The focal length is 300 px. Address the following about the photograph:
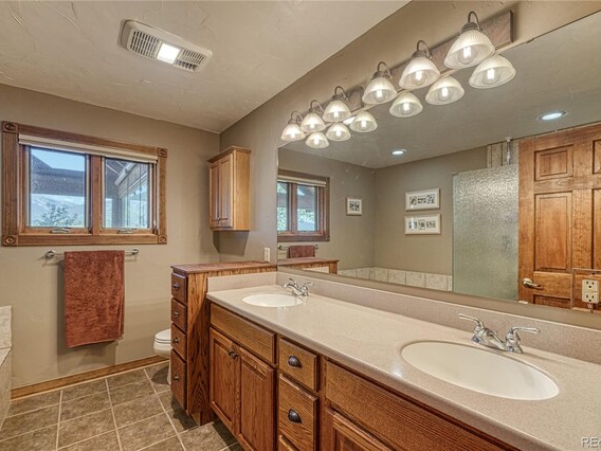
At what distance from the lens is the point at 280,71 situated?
2.08 meters

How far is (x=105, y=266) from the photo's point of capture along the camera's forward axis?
8.51ft

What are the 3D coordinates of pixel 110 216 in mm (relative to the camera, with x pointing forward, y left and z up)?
(2766, 1713, 82)

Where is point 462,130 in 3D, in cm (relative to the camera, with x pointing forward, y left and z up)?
(133, -74, 43)

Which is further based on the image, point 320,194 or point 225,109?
point 225,109

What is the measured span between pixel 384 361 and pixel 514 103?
1.08 metres

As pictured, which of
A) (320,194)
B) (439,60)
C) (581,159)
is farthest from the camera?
(320,194)

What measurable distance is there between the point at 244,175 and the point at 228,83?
77cm

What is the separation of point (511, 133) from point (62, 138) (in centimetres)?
311

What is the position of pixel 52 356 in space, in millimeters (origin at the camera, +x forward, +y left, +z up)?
(2480, 1993, -1052)

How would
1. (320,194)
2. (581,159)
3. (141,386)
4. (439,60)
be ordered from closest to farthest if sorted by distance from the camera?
(581,159)
(439,60)
(320,194)
(141,386)

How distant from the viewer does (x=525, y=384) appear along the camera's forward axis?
0.88m

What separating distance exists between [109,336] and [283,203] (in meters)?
1.88

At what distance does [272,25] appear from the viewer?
164cm

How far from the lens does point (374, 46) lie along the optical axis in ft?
5.41

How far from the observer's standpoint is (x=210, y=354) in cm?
200

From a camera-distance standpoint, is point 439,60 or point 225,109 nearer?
point 439,60

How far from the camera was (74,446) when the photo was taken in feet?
5.89

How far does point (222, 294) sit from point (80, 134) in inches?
75.0

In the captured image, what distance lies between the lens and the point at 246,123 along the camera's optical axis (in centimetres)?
284

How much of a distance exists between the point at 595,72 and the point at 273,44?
4.99ft

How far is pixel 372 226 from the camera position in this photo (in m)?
1.70

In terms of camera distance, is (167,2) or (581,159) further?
(167,2)
